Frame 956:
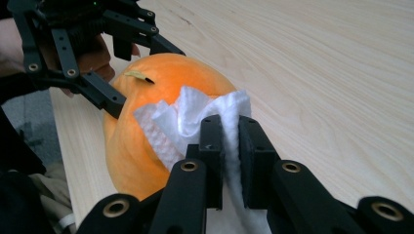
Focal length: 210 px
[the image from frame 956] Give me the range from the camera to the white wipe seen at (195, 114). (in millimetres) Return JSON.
{"estimate_mm": 109}
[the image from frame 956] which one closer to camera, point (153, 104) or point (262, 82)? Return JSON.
{"estimate": "point (153, 104)"}
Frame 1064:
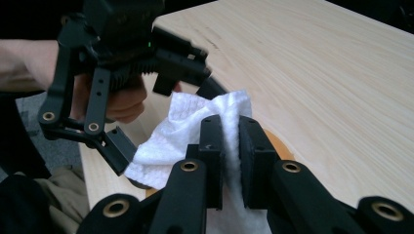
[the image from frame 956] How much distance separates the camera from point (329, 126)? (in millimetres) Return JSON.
{"estimate_mm": 216}
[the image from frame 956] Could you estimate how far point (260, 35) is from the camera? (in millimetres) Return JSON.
{"estimate_mm": 335}
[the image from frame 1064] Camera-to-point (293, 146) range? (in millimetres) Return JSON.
{"estimate_mm": 251}
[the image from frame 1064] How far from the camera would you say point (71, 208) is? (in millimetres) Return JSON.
{"estimate_mm": 304}
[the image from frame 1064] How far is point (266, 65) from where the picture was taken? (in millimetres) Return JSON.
{"estimate_mm": 356}
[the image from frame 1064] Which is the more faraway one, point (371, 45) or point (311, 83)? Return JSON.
{"estimate": "point (371, 45)"}
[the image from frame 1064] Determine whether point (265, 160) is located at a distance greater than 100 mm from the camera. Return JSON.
{"estimate": false}
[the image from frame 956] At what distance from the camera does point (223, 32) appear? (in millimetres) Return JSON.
{"estimate_mm": 357}
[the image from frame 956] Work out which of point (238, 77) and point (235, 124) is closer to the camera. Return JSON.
{"estimate": "point (235, 124)"}
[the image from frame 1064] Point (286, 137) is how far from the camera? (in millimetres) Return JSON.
{"estimate_mm": 260}
